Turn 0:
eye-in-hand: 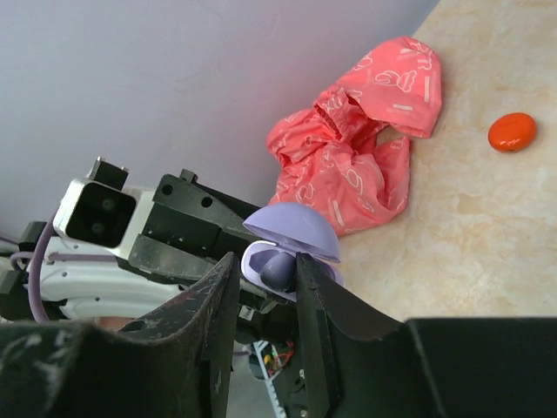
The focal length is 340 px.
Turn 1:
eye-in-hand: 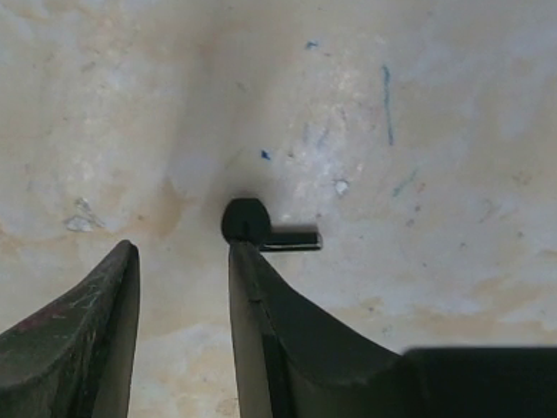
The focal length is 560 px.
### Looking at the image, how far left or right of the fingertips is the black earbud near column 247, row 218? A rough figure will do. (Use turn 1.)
About 2 centimeters right, I think.

